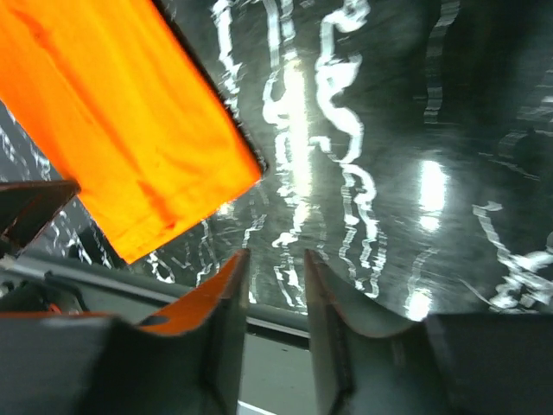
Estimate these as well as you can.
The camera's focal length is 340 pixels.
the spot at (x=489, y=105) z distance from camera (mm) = 178
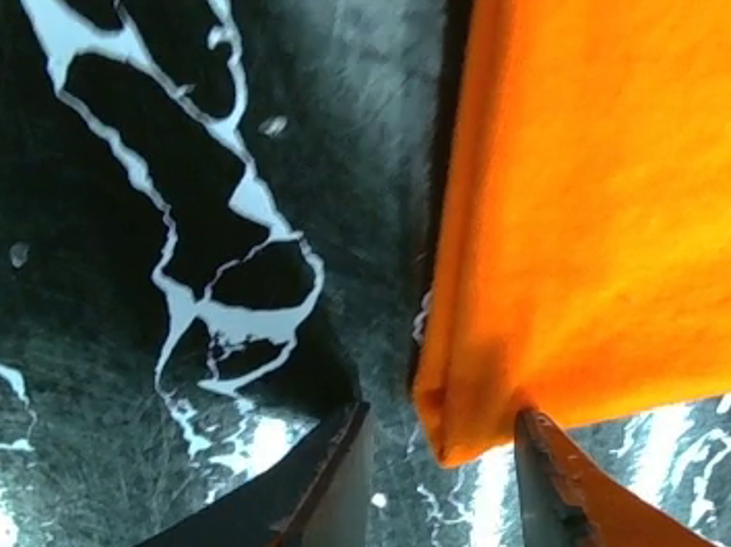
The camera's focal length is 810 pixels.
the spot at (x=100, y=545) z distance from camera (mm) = 146
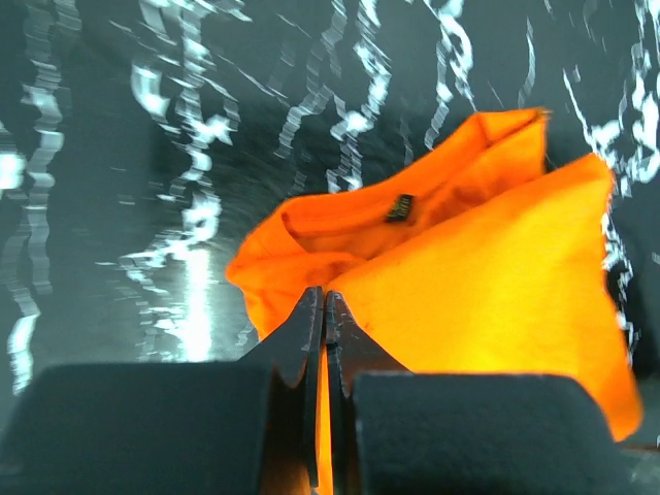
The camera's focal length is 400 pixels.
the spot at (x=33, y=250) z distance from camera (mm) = 225
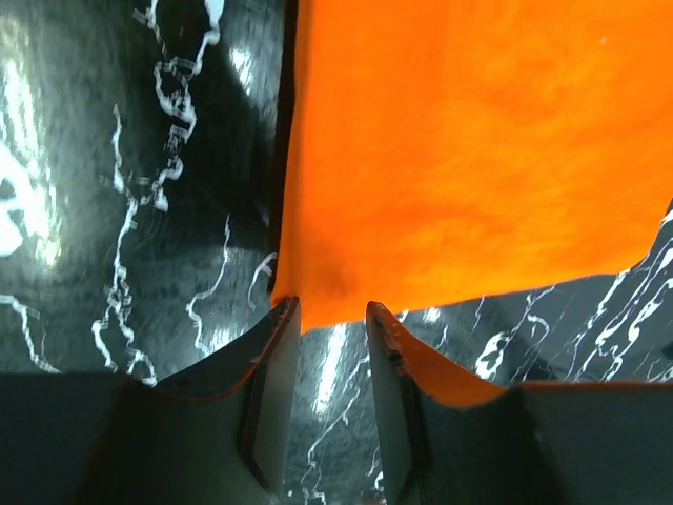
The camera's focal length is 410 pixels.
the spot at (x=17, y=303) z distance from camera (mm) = 134
